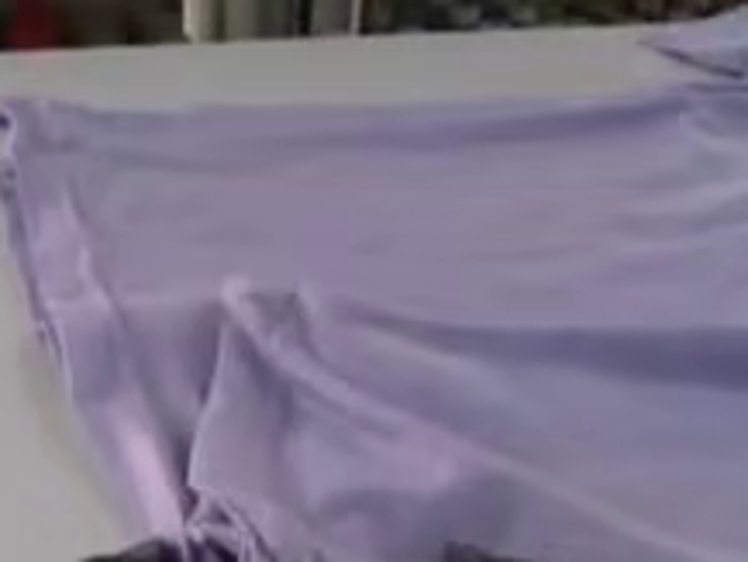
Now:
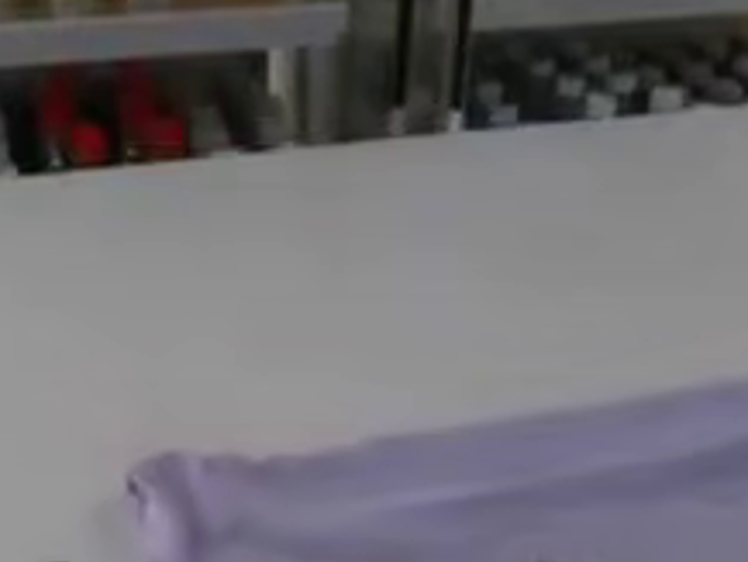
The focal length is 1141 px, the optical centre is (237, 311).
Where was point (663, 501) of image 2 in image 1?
[476, 436]
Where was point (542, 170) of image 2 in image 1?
[408, 80]
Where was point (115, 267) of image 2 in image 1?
out of view
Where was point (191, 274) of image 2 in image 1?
out of view
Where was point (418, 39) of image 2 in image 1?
out of view
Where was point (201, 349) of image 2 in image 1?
out of view
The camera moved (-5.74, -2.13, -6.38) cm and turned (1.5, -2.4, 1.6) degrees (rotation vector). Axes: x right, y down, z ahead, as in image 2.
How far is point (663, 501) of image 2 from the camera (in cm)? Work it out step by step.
In image 1: (476, 436)
Lens distortion: small
With the camera's turn undone = (476, 436) rotated by (-1.5, 2.4, -1.6) degrees = (531, 460)
Parallax in x = 531 - 663 = -132 px
Pixels from centre = 531 - 237 = 294 px
Depth = (focal length * move right - pixels from centre * move ahead) / parallax = (1141 * (-5.74) - 294 * (-6.38)) / (-132) = (-6549.34 - (-1875.72)) / (-132) = -4673.62 / (-132) = 35.4 cm
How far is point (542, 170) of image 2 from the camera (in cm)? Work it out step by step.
In image 1: (408, 80)
Lens distortion: small
With the camera's turn undone = (408, 80) rotated by (-1.5, 2.4, -1.6) degrees = (450, 104)
Parallax in x = 450 - 542 = -92 px
Pixels from centre = 450 - 237 = 213 px
Depth = (focal length * move right - pixels from centre * move ahead) / parallax = (1141 * (-5.74) - 213 * (-6.38)) / (-92) = (-6549.34 - (-1358.94)) / (-92) = -5190.4 / (-92) = 56.4 cm
